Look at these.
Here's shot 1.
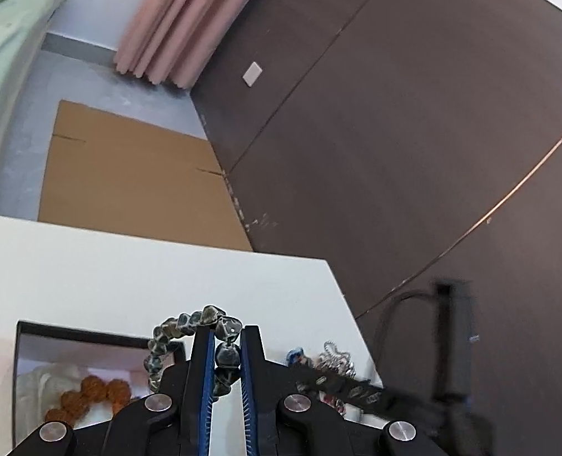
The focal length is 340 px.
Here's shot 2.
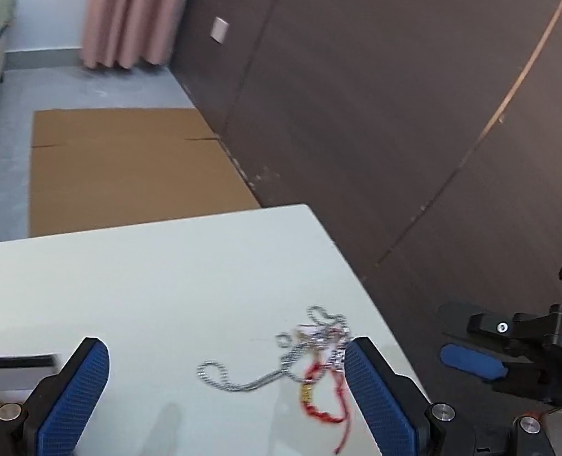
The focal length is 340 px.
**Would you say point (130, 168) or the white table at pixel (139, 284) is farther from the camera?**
Point (130, 168)

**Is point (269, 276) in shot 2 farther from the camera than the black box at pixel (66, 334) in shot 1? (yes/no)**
Yes

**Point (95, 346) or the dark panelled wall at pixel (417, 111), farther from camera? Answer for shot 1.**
The dark panelled wall at pixel (417, 111)

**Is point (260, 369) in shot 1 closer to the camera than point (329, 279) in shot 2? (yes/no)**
Yes

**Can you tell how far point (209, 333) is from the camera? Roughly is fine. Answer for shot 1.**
Roughly 4 in

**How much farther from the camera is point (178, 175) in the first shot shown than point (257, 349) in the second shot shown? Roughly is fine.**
35 in

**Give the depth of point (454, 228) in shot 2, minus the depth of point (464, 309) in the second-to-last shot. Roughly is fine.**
15 in

